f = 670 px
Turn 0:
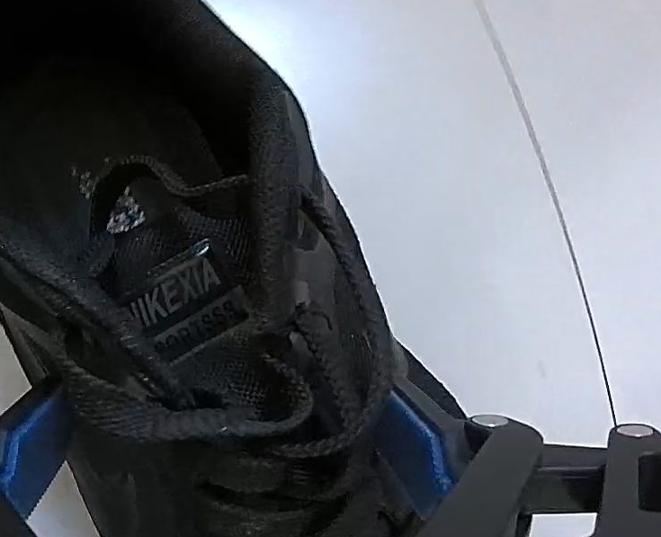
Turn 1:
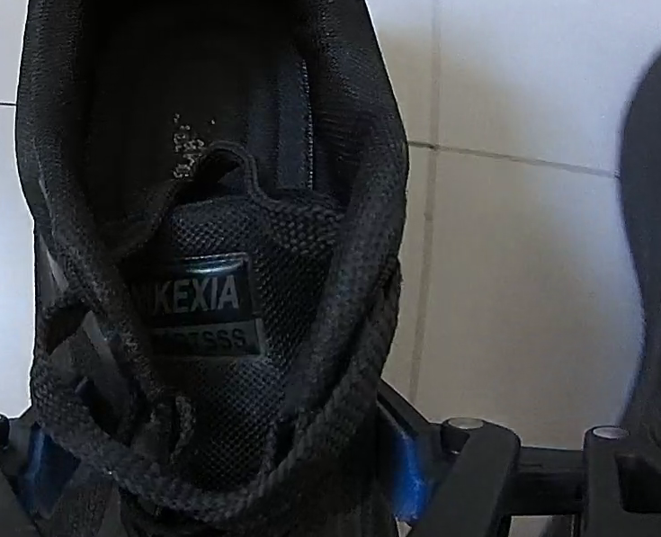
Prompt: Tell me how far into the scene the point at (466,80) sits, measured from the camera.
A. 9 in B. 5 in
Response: A

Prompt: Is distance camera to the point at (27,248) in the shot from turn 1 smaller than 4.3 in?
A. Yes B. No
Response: B

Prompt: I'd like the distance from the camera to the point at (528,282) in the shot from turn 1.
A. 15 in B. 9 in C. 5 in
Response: B

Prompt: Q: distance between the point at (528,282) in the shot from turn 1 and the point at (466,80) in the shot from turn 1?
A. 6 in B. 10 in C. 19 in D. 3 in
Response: D

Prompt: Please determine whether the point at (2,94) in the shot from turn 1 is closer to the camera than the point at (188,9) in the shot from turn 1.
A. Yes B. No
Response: B

